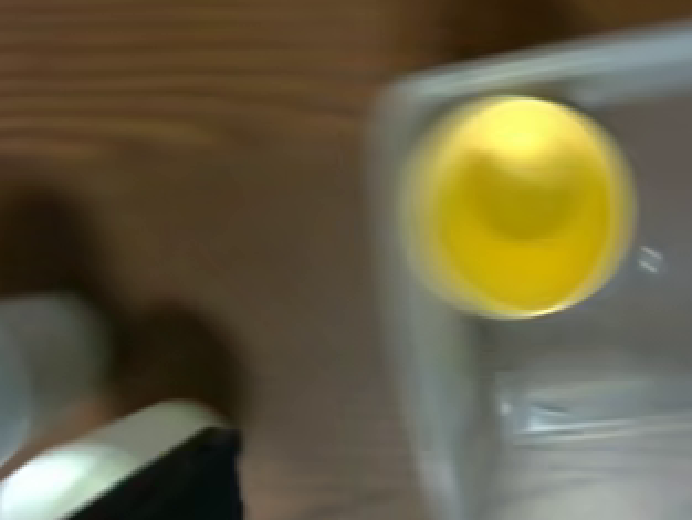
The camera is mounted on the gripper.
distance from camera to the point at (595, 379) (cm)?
34cm

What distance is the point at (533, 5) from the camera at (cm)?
32cm

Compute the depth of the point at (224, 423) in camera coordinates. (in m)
0.40m

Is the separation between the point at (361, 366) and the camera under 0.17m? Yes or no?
No

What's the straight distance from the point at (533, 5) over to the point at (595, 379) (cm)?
18cm

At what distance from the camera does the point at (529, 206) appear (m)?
0.32m

